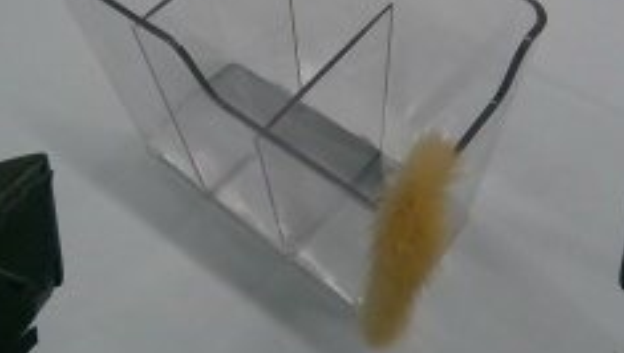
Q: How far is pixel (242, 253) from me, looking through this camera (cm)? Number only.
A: 21.7
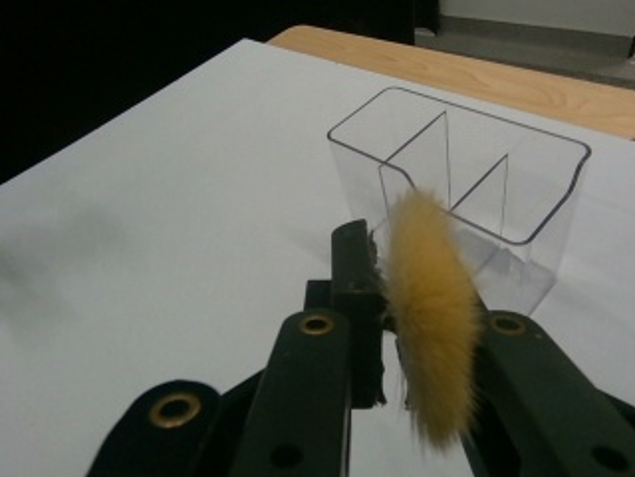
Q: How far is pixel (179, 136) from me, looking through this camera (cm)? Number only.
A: 50.3
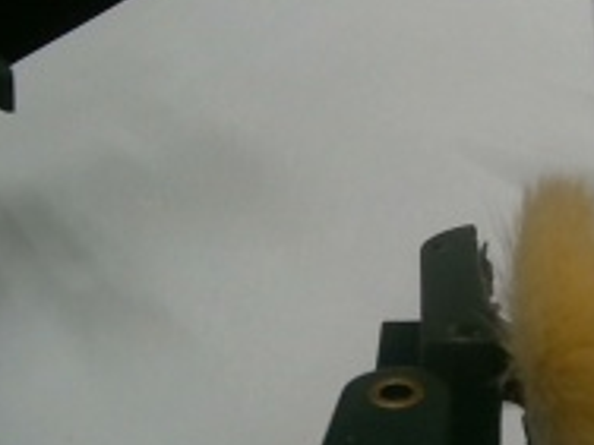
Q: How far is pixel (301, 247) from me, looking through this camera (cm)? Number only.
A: 32.7
